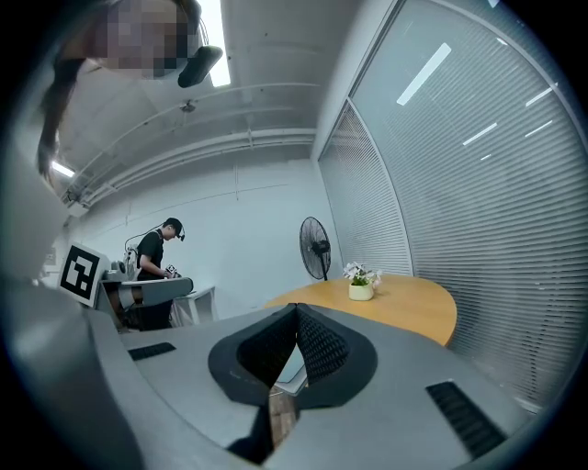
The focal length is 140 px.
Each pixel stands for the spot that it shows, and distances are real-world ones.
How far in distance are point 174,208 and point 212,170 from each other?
0.97m

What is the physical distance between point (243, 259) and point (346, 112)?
7.447ft

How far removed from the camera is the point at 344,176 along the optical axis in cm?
147.2

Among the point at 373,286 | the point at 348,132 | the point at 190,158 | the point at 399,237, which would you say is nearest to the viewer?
the point at 373,286

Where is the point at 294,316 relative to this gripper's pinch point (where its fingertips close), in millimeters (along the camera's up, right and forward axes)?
(-13, 6, -2)

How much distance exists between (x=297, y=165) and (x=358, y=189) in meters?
1.44

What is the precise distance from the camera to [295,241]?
2083 mm

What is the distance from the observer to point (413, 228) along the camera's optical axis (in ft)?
2.52

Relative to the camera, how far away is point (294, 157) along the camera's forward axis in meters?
2.35

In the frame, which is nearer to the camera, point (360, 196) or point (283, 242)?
point (360, 196)

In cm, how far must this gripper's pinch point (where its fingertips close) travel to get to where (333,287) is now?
93.7

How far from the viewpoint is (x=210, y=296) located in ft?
5.91

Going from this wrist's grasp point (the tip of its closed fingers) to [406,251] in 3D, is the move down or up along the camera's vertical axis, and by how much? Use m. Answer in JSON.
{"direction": "down", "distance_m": 0.063}

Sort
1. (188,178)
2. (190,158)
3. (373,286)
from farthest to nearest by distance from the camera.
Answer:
(188,178)
(190,158)
(373,286)

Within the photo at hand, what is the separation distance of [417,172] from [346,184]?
85.4 centimetres

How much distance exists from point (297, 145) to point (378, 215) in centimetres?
216.8

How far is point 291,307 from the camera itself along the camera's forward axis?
0.353 ft

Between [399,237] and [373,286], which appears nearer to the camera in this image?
[373,286]

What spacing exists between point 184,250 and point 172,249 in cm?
25.4

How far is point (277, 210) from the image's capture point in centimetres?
213.6

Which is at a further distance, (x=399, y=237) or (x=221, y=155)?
(x=221, y=155)

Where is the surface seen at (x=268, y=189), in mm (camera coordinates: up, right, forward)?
(757, -447, 2181)

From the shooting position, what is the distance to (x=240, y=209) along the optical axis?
2074 mm

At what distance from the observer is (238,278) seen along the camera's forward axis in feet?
6.29

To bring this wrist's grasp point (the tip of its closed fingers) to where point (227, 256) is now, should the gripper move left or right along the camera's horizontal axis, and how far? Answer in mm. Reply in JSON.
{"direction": "left", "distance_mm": 1024}

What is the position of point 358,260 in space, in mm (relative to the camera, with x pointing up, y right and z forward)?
(-280, 713, 1486)

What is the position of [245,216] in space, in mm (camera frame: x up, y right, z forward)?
(304, -780, 2068)
